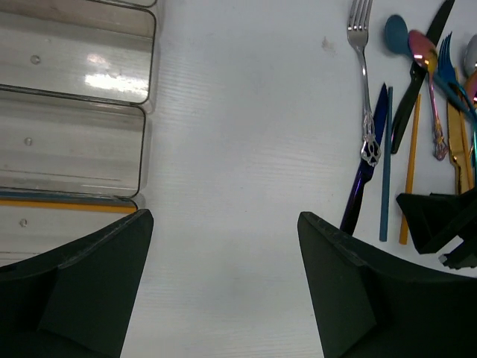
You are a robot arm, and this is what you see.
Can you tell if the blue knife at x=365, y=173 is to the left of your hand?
No.

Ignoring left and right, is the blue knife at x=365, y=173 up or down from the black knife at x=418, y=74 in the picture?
Down.

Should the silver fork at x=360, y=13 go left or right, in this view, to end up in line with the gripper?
Left.

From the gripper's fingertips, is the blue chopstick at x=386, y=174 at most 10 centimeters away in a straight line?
No.

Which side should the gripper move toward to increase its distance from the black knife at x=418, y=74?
Left.

